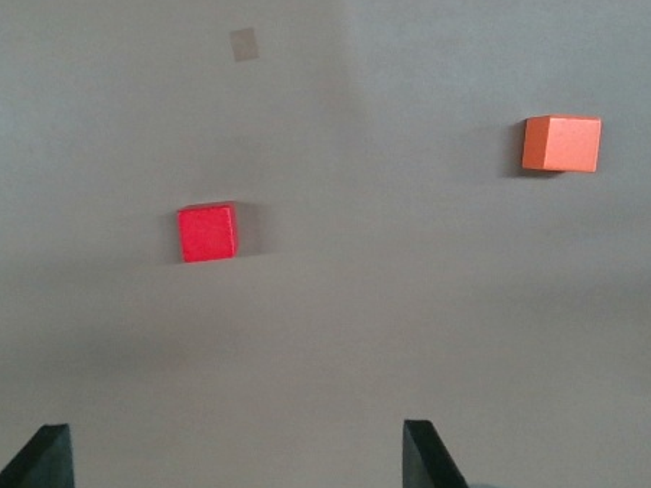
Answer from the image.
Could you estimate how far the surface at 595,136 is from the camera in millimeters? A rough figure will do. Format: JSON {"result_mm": 525}
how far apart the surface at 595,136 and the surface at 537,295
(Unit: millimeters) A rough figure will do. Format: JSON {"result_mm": 169}
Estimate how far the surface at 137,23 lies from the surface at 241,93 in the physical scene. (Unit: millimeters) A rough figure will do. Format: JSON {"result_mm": 120}
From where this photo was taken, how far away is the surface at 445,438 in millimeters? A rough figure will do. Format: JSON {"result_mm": 615}
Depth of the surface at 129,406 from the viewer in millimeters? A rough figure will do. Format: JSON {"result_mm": 580}
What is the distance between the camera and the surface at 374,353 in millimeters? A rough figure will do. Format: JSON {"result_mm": 592}
